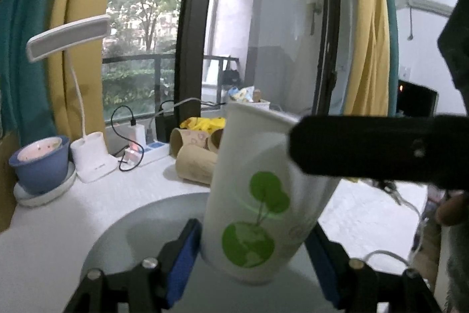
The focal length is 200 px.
> Sliding the camera sideways to centre the white desk lamp, which way should it move, right or left?
a. left
b. right
a. left
> Suppose a pointer is wrongly resting on the white desk lamp instead of the brown cup at <181, 138>. To fix it, should it slide right or left in the picture?
a. right
b. left
a. right
> With pixel x growing to the right, is the x of the white cup at <264, 206> minus the x of the brown cup at <181, 138> negative or positive?
a. negative
b. positive
b. positive
